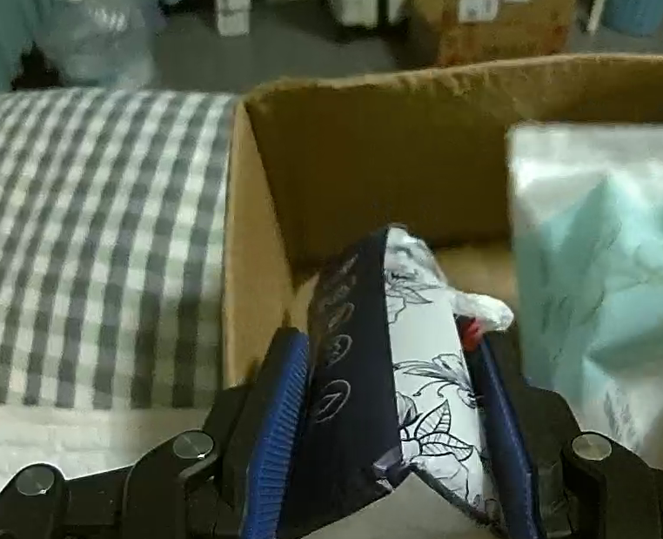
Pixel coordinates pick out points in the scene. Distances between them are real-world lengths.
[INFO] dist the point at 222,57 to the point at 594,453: 177.7 cm
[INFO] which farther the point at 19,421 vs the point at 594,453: the point at 19,421
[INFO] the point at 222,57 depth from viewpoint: 164.6 cm
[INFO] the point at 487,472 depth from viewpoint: 8.4 cm
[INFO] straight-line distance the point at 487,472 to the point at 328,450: 2.9 cm
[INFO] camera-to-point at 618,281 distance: 13.9 cm
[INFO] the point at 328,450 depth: 9.5 cm
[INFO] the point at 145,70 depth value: 137.1 cm
